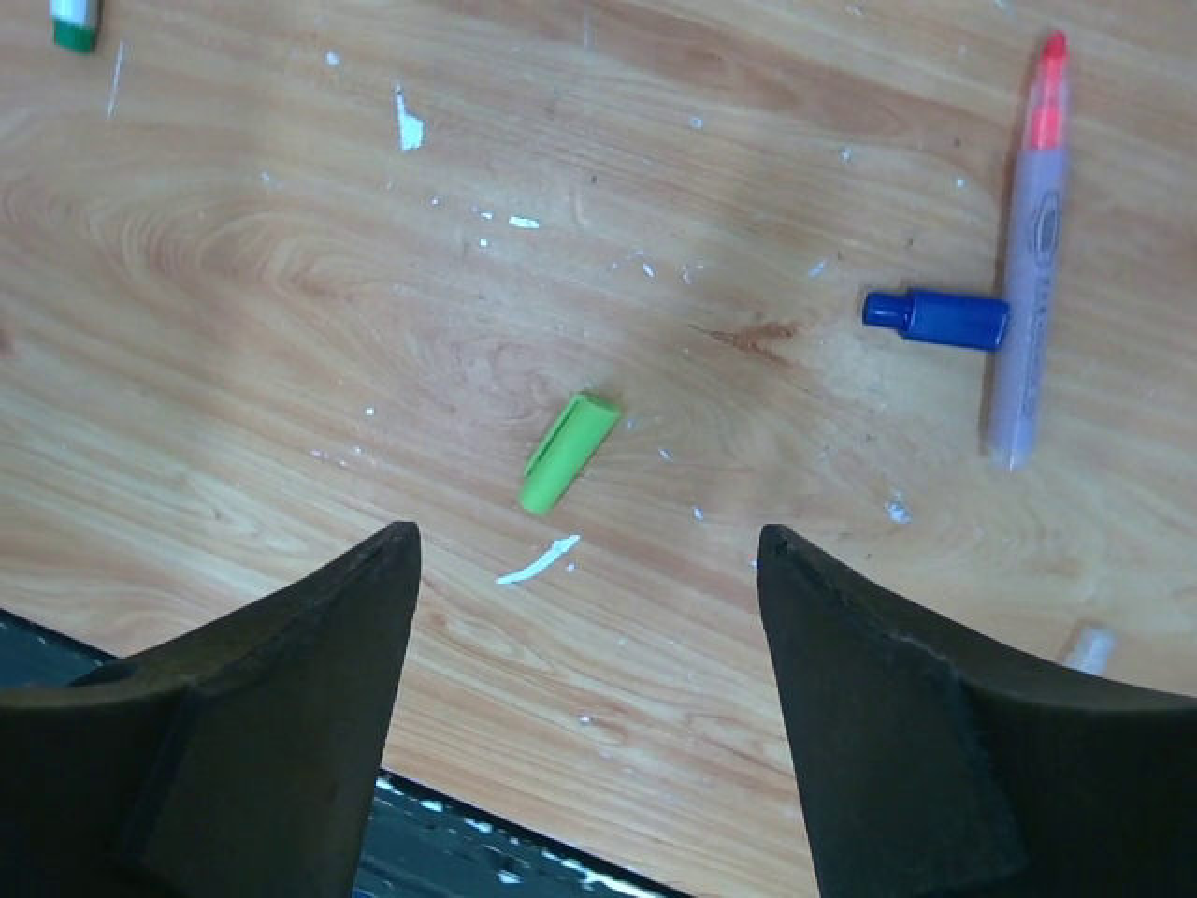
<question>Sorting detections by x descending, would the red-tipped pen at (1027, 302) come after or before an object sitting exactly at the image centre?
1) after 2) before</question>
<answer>2) before</answer>
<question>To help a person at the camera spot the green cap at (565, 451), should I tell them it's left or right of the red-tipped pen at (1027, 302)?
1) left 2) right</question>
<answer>1) left</answer>
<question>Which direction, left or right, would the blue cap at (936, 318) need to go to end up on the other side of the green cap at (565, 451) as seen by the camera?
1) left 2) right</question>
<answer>1) left</answer>
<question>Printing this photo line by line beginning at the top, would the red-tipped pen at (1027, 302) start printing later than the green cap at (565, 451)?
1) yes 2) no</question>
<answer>2) no</answer>
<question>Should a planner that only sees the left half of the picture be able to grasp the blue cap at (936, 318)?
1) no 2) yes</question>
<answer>1) no</answer>
